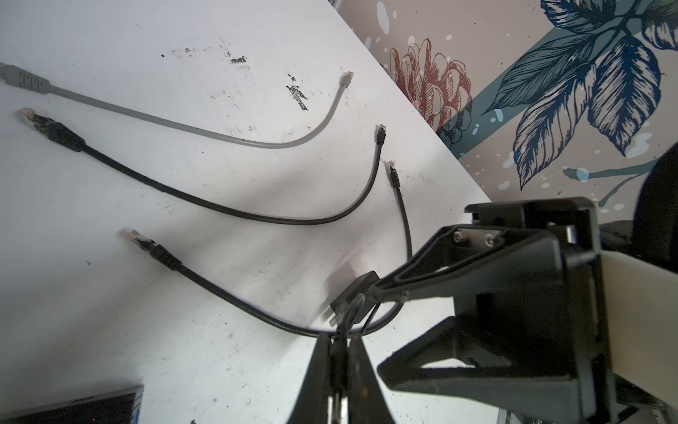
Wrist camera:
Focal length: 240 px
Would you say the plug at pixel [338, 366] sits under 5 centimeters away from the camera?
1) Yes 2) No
2)
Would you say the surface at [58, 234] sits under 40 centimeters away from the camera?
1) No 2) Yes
2)
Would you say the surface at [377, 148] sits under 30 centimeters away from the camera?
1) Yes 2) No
2)
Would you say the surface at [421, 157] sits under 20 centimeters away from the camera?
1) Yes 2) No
2)
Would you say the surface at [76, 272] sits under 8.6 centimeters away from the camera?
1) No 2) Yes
1)
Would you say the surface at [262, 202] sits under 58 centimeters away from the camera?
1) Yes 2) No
1)
